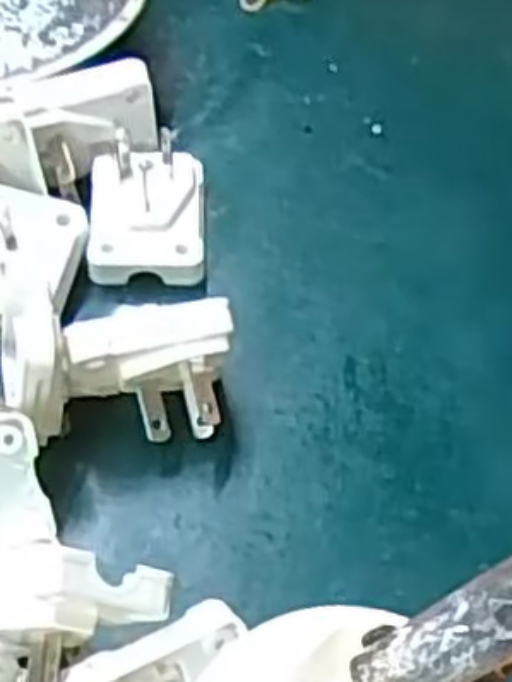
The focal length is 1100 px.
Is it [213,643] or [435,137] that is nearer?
[213,643]

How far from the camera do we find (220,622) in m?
0.25

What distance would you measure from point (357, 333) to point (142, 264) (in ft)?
0.23

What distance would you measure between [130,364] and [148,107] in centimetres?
10.4

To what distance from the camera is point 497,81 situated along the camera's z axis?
0.43 m

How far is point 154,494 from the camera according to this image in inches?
12.23

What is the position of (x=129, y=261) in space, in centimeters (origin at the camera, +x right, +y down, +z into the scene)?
(-4.0, -2.5, 35.4)

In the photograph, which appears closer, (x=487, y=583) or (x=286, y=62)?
(x=487, y=583)

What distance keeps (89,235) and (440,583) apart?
0.513ft

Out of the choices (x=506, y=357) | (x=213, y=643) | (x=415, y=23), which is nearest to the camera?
(x=213, y=643)

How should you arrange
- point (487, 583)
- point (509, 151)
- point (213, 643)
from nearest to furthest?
point (487, 583) → point (213, 643) → point (509, 151)

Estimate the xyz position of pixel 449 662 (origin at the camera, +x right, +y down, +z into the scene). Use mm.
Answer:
(30, 49, 166)

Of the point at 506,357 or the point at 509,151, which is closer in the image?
the point at 506,357

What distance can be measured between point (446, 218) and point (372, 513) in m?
0.12

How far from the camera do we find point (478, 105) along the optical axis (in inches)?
16.61

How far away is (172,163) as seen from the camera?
0.37m

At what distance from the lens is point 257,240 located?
1.224ft

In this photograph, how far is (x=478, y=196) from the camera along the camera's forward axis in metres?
0.39

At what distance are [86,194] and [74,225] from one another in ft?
0.11

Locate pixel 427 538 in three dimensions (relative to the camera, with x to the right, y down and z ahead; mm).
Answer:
(48, 55, 304)

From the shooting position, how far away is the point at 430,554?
0.988 ft

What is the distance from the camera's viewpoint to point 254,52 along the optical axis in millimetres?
435

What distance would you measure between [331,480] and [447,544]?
0.124 ft
